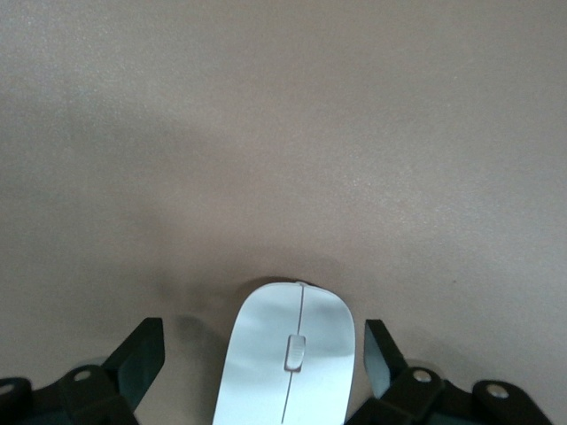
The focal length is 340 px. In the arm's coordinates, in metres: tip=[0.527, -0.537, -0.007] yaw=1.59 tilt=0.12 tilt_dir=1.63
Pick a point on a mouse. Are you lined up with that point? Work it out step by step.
Mouse: at (288, 369)
Going straight down, the gripper lands at: (264, 346)
Gap right in the picture ≈ 0.007 m
Gap up in the picture ≈ 0.005 m, after correcting for the viewing angle (in raw pixels, the point is below the landing spot)
Picture right, in the arm's axes = (cos(yaw), sin(yaw)) = (cos(1.59), sin(1.59)) = (-0.019, 1.000)
Picture up, in the arm's axes = (-sin(yaw), cos(yaw)) = (-1.000, -0.019)
Move = gap right × picture right + gap up × picture up = 0.007 × (-0.019, 1.000) + 0.005 × (-1.000, -0.019) = (-0.005, 0.007) m
Target = tip + move = (0.527, -0.537) + (-0.005, 0.007) = (0.522, -0.530) m
Length of the move = √((-0.005)² + 0.007²) = 0.009 m
Lined up (within 0.02 m)? 0.009 < 0.02, so yes
